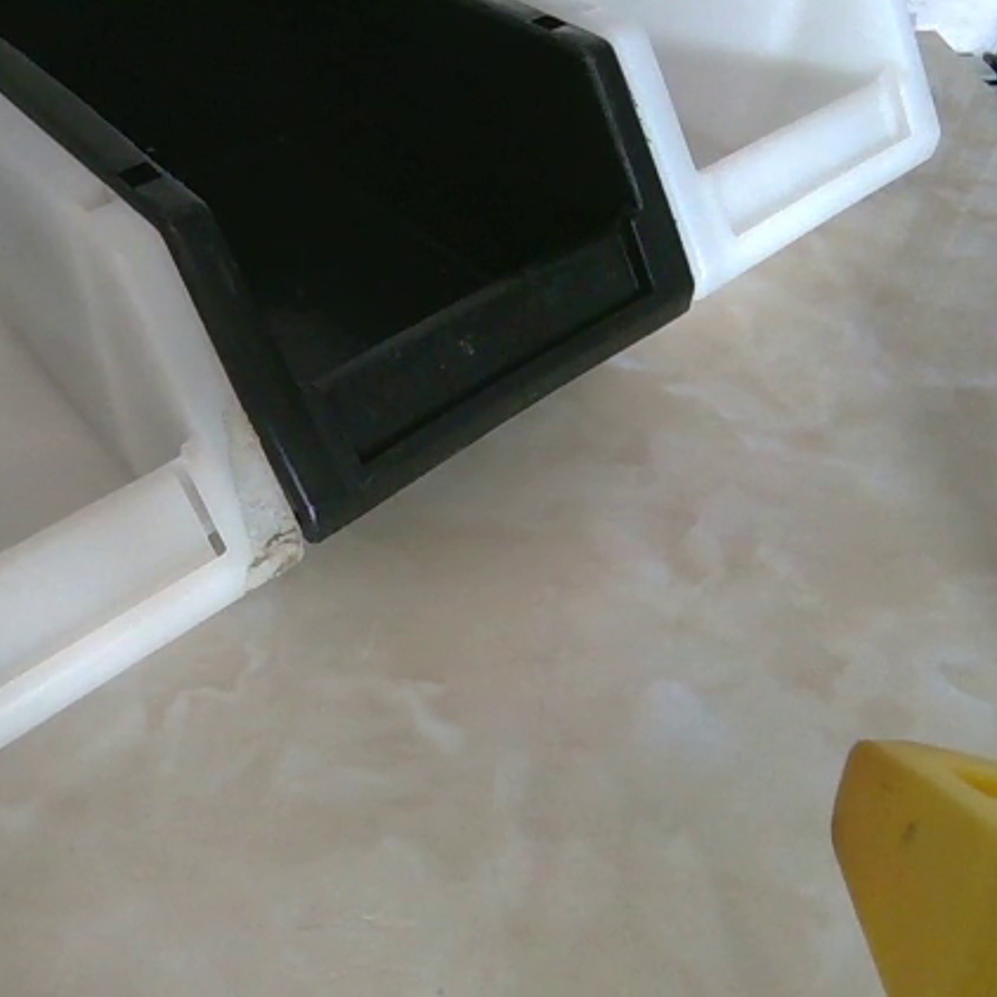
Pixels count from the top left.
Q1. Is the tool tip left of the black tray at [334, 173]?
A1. nope

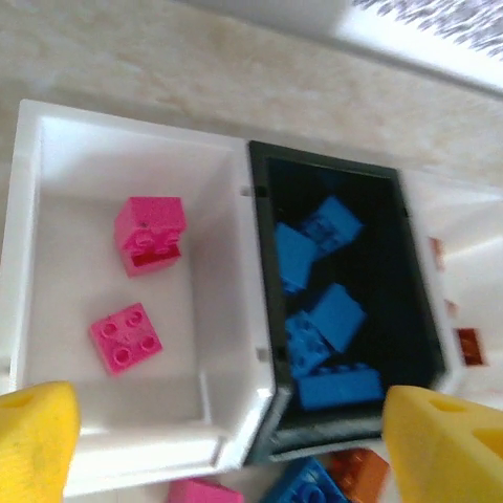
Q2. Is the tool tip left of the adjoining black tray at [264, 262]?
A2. yep

